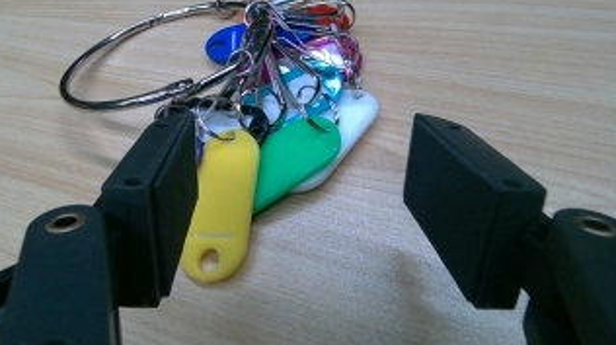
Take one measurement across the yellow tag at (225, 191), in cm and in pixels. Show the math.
True size ≈ 4.6 cm
Endpoints: (209, 281), (237, 131)
Size in the image = √((237 − 209)² + (281 − 131)²) = 153 px
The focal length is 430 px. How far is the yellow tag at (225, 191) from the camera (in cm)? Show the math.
Depth = focal length × true size ÷ size in the image = 430 × 4.6 ÷ 153 = 12.9 cm
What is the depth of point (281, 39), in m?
0.16
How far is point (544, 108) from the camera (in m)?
0.14
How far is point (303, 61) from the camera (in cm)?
15.4
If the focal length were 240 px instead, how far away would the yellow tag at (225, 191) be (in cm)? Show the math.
Depth = focal length × true size ÷ size in the image = 240 × 4.6 ÷ 153 = 7.2 cm
